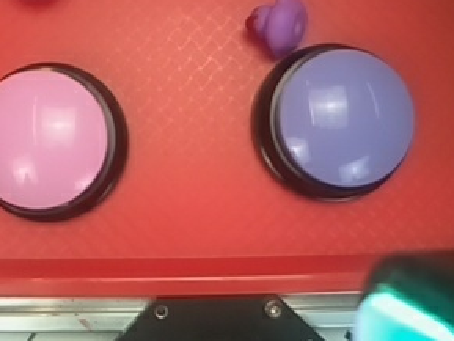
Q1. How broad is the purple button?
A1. 74 millimeters

